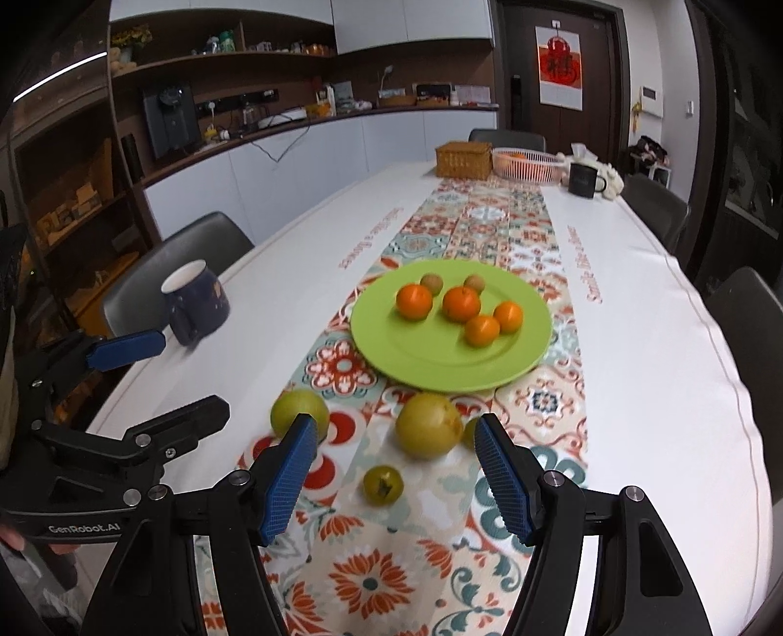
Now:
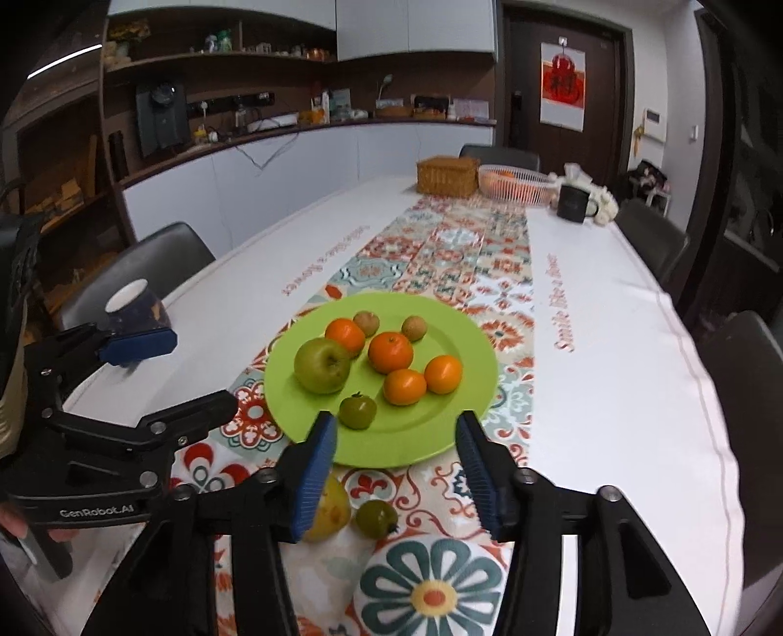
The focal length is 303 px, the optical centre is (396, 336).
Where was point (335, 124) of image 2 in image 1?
[343, 116]
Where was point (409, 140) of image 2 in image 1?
[415, 128]
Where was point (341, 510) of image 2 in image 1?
[459, 422]
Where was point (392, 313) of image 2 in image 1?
[451, 276]
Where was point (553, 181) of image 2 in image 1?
[562, 160]
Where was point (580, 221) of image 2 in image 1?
[590, 196]
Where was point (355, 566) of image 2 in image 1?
[467, 480]
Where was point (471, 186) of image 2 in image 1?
[487, 168]
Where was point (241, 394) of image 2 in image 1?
[325, 353]
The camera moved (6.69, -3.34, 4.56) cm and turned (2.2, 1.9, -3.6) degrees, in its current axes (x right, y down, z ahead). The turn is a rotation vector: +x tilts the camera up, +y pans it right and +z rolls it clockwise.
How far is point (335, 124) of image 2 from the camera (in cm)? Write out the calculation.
Same point in image 1: (343, 116)
Lens distortion: too large to triangulate
Estimated depth ≈ 143.3 cm
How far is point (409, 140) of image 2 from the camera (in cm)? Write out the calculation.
Same point in image 1: (415, 128)
Lens distortion: too large to triangulate
Estimated depth ≈ 161.5 cm
